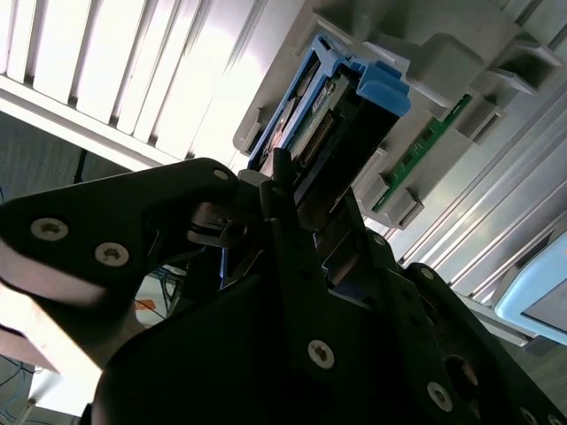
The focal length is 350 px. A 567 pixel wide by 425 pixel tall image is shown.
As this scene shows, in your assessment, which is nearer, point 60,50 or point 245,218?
point 245,218

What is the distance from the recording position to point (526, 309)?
41.9 cm

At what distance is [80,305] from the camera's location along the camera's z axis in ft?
0.22

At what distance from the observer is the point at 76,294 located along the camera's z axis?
65mm

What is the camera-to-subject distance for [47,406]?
1762 mm

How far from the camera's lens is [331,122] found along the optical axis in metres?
0.13

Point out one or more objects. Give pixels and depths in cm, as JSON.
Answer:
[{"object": "disk", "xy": [332, 124], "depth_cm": 12.9}]

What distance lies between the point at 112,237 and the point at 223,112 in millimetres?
282

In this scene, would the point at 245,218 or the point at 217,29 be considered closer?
the point at 245,218

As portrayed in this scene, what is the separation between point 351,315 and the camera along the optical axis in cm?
8.7

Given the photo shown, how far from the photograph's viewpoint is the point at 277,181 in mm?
124

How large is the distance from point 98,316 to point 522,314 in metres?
0.49

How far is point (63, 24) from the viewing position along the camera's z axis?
29.7cm

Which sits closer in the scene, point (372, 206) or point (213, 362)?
point (213, 362)

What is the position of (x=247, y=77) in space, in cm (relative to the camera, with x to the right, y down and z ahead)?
(-3.2, -12.2, 31.9)

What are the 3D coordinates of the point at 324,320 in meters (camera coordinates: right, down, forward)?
(0.009, 0.023, 0.075)

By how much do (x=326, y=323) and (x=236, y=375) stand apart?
0.071 ft

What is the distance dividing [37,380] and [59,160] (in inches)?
44.88
